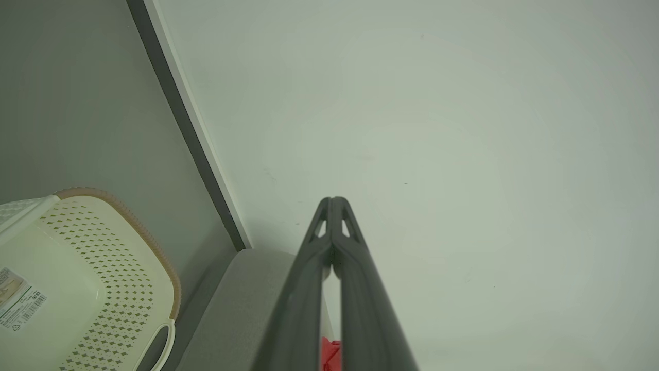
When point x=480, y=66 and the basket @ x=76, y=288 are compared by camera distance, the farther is point x=480, y=66.
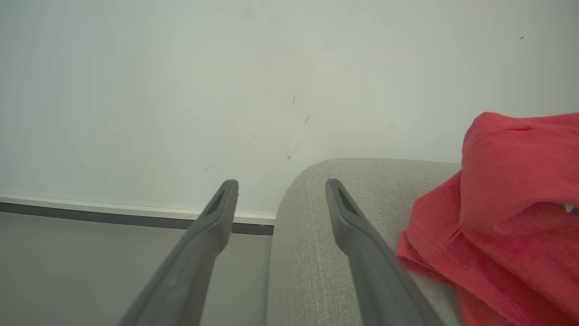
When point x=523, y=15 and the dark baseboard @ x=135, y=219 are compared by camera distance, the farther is the dark baseboard @ x=135, y=219.
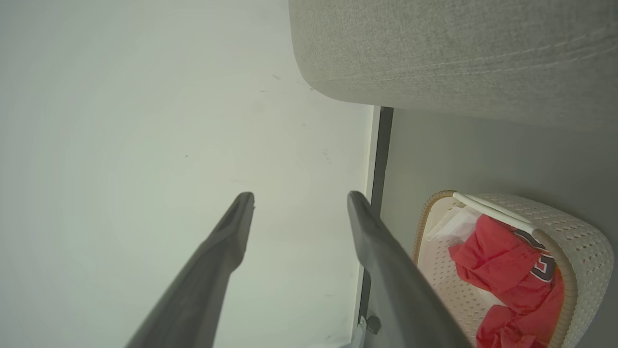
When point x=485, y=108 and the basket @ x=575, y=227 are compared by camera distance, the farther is the basket @ x=575, y=227.
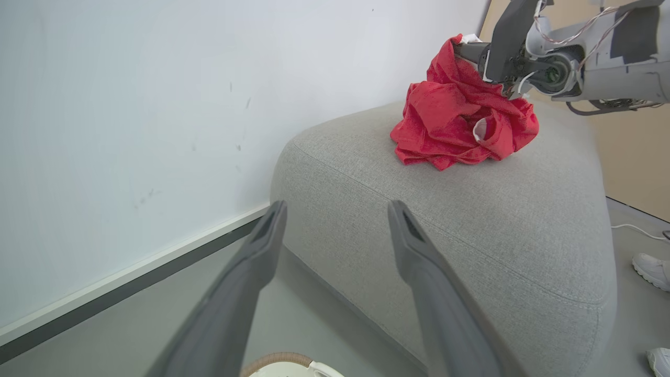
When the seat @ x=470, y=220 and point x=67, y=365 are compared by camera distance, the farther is point x=67, y=365.
